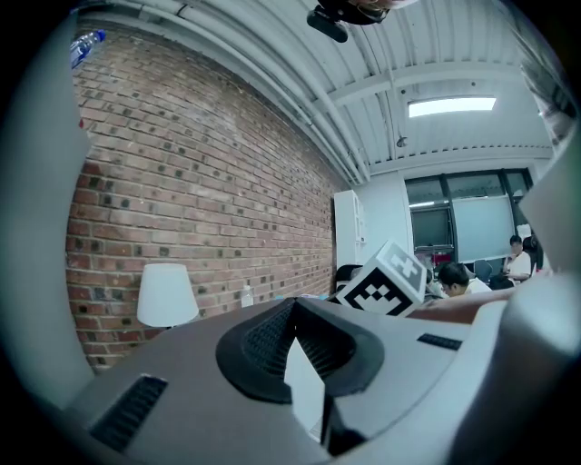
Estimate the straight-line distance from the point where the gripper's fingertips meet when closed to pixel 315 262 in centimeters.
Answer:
134.5

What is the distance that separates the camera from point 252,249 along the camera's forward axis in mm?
811

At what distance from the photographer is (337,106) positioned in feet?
3.90

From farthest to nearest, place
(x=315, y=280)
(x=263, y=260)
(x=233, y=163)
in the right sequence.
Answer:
(x=315, y=280), (x=263, y=260), (x=233, y=163)

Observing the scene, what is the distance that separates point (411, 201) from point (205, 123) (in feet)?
11.53

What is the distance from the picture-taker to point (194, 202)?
557mm

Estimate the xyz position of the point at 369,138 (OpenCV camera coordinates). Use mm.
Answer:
(1292, -1541, 1859)

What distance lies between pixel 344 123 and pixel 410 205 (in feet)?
7.61

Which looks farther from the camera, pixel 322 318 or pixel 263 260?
pixel 263 260

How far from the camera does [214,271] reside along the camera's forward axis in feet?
2.01

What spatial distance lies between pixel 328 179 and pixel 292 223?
1.12 m

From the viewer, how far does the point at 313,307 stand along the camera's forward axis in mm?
87

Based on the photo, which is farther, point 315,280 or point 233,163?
point 315,280

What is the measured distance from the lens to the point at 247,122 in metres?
0.81

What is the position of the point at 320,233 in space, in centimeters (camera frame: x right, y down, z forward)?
(32.6, 3.7, 155.0)

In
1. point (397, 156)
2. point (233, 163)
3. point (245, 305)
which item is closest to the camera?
point (245, 305)

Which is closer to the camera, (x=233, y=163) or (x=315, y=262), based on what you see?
(x=233, y=163)

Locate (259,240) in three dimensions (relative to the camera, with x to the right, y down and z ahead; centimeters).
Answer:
(-21.1, 6.1, 85.3)

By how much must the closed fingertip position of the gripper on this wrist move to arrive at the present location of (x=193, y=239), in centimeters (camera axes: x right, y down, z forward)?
(-45.8, -1.3, 43.8)

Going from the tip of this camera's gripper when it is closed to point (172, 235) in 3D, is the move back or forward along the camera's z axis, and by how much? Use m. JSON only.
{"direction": "forward", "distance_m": 0.362}

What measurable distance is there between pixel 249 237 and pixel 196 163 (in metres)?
0.49

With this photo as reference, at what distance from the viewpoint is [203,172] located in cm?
59.1

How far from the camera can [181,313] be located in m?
0.31

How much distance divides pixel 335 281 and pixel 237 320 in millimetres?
1946

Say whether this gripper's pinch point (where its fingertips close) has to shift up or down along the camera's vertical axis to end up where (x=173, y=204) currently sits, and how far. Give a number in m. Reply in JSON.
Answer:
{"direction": "up", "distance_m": 0.166}

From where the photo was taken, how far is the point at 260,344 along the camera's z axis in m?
0.07

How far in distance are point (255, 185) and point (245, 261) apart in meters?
0.48
